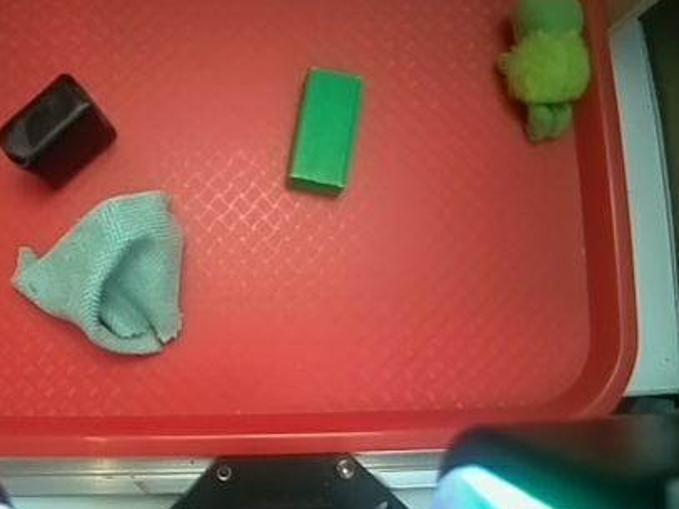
distance from camera to the point at x=409, y=302 in centimeters? -> 30.2
distance camera the point at x=262, y=127
(Unit: centimeters) -> 30.3
What's the range from the camera to the point at x=554, y=7 in centimeters? -> 31.2
Q: distance between the point at x=409, y=302 and the point at x=623, y=231 in centimeters? -> 12.2
How far off is the point at x=623, y=231 from whoever took this picture in centimeters? -> 31.8
Work out how far the point at x=346, y=204 is from the camera's viewpoint. (Unit: centimeters) -> 30.4
How distant is the point at x=554, y=7 from the point at x=202, y=242 in centimeters? -> 22.2
